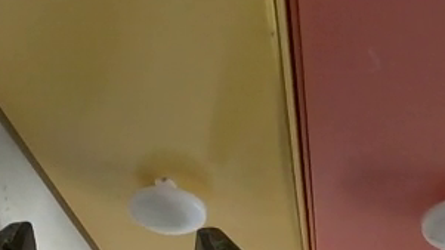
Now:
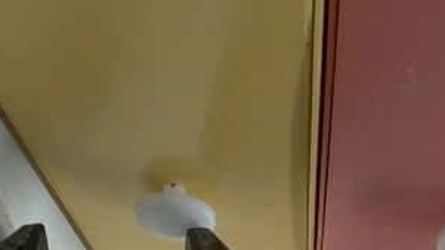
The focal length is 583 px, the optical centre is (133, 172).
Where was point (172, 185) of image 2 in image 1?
[163, 179]
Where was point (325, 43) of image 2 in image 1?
[291, 29]
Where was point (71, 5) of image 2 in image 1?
[50, 1]
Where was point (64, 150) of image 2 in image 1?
[59, 144]
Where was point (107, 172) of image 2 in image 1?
[101, 165]
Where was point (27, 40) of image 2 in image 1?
[14, 37]
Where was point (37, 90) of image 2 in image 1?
[28, 86]
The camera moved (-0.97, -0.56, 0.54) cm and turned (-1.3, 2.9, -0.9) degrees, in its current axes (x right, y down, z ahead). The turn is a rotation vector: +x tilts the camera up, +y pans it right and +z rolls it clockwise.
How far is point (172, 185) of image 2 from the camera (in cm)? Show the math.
Match in image 1: (163, 179)
Lens distortion: small
Without the rotation = (163, 179) rotated by (1.3, -2.9, 0.9) degrees = (133, 166)
Disparity in x = 133 - 172 = -39 px
Pixels from centre = 133 - 133 = 0 px
Depth = (focal length * move right - pixels from centre * move ahead) / disparity = (583 * (-0.97) - 0 * 0.54) / (-39) = (-565.51 - 0) / (-39) = -565.51 / (-39) = 14.5 cm
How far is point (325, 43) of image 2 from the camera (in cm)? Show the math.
Match in image 1: (291, 29)
Lens distortion: small
Without the rotation = (291, 29) rotated by (1.3, -2.9, 0.9) degrees = (263, 19)
Disparity in x = 263 - 325 = -62 px
Pixels from centre = 263 - 133 = 130 px
Depth = (focal length * move right - pixels from centre * move ahead) / disparity = (583 * (-0.97) - 130 * 0.54) / (-62) = (-565.51 - 70.2) / (-62) = -635.71 / (-62) = 10.3 cm
